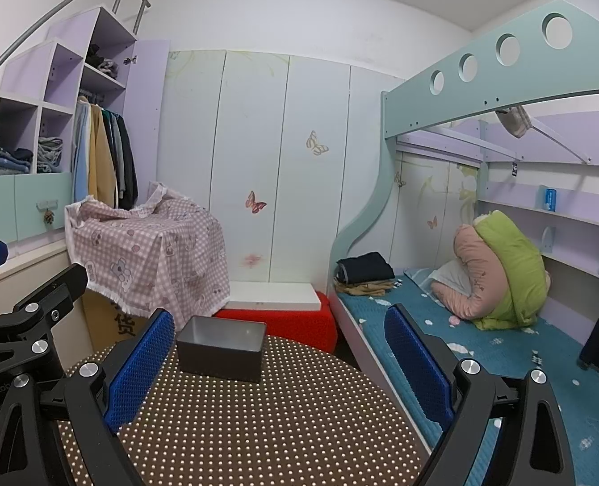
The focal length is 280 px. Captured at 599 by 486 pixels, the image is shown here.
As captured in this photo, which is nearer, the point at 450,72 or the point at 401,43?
the point at 450,72

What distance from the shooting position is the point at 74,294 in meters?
0.10

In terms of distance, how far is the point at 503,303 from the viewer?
1069 millimetres

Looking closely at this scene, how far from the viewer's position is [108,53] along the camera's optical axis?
1.14m

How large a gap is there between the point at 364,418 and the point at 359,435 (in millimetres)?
35

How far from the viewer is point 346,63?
1.50 metres

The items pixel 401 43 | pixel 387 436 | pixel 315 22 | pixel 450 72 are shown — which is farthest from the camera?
pixel 401 43

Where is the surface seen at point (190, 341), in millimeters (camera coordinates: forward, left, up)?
(396, 170, -159)

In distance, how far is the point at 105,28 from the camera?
0.89 metres

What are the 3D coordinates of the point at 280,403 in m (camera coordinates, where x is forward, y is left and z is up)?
(0.369, 0.024, -0.244)

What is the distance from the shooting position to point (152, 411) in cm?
30.1

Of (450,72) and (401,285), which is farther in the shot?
(401,285)

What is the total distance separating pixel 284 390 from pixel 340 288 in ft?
3.92

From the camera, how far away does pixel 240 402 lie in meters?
0.36

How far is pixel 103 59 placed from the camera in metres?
0.96

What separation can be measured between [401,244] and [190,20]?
82.42 inches

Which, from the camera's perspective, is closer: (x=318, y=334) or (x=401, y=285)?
(x=318, y=334)

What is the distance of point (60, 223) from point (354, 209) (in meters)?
1.60

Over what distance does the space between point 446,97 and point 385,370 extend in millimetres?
1101

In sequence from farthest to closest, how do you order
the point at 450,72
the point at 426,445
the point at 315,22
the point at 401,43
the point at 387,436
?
the point at 401,43, the point at 315,22, the point at 450,72, the point at 426,445, the point at 387,436

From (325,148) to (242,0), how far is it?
1221mm

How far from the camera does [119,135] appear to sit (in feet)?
3.85

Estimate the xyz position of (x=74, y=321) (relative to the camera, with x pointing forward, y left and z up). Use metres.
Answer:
(0.831, 0.920, -0.338)
